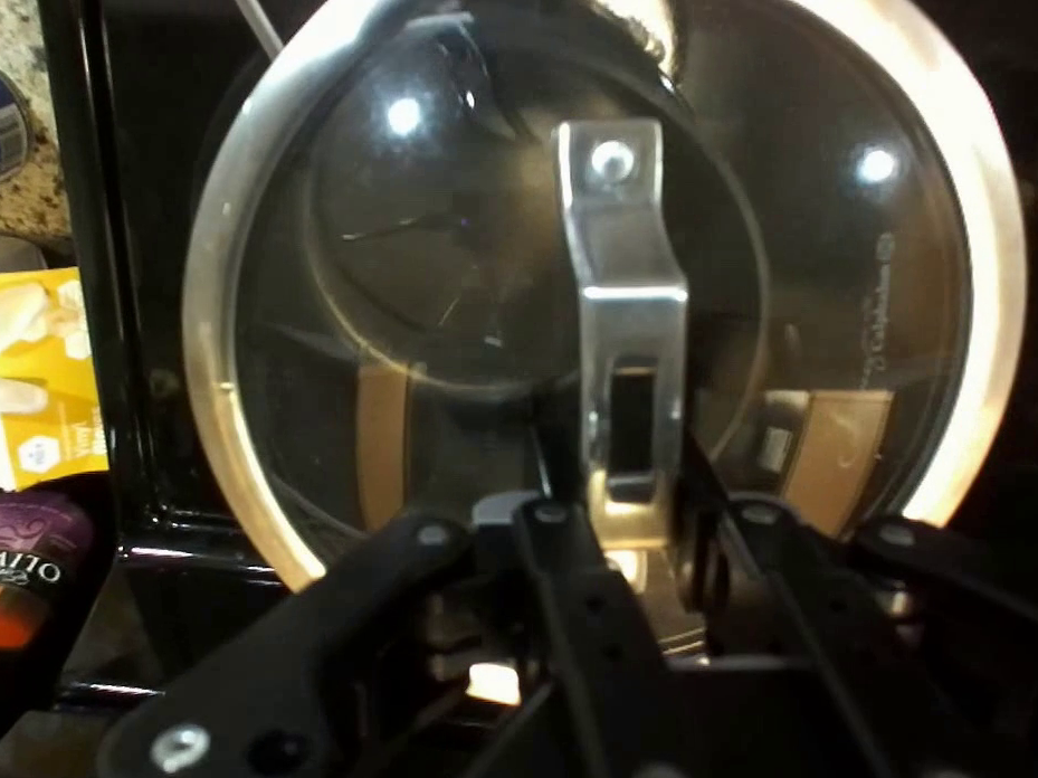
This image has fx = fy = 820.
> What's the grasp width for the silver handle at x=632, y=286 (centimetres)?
1.6 cm
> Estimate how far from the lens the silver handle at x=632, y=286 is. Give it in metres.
0.127 m
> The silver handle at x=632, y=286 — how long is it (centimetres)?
7.4 cm
